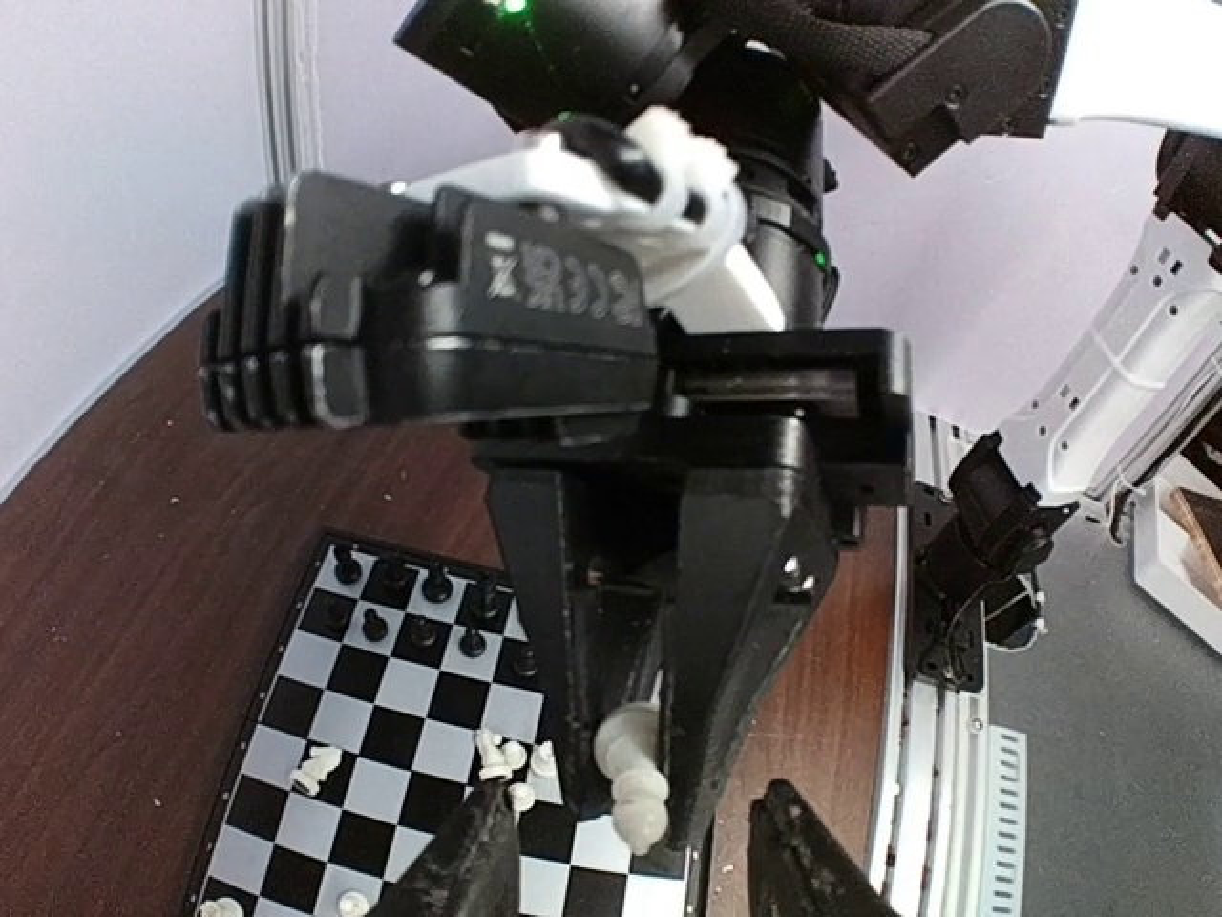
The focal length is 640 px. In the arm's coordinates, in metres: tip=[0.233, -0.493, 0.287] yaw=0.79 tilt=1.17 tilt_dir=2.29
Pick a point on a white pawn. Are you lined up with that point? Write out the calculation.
White pawn: pixel (625, 744)
Where the gripper would land if lowered vertically: (626, 822)
Error right in the image ≈ 0.001 m
Error up in the image ≈ 0.018 m
Image right, in the arm's axes = (cos(yaw), sin(yaw)) = (cos(0.79), sin(0.79)) = (0.704, 0.710)
Image up, in the arm's axes = (-sin(yaw), cos(yaw)) = (-0.710, 0.704)
Move = error right × image right + error up × image up = 0.001 × (0.704, 0.710) + 0.018 × (-0.710, 0.704) = (-0.012, 0.013) m
Target = tip + move = (0.233, -0.493) + (-0.012, 0.013) = (0.221, -0.480) m
Distance to move = √((-0.012)² + 0.013²) = 0.018 m
Lined up (within 0.02 m)? 0.018 < 0.02, so yes
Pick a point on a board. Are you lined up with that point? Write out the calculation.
Board: pixel (405, 705)
Where the gripper would land if lowered vertically: (626, 822)
Error right in the image ≈ -0.090 m
Error up in the image ≈ 0.106 m
Image right, in the arm's axes = (cos(yaw), sin(yaw)) = (cos(0.79), sin(0.79)) = (0.704, 0.710)
Image up, in the arm's axes = (-sin(yaw), cos(yaw)) = (-0.710, 0.704)
Move = error right × image right + error up × image up = -0.090 × (0.704, 0.710) + 0.106 × (-0.710, 0.704) = (-0.139, 0.011) m
Target = tip + move = (0.233, -0.493) + (-0.139, 0.011) = (0.094, -0.482) m
Distance to move = √((-0.139)² + 0.011²) = 0.139 m
Lined up (within 0.02 m)? 0.139 ≥ 0.02, so no
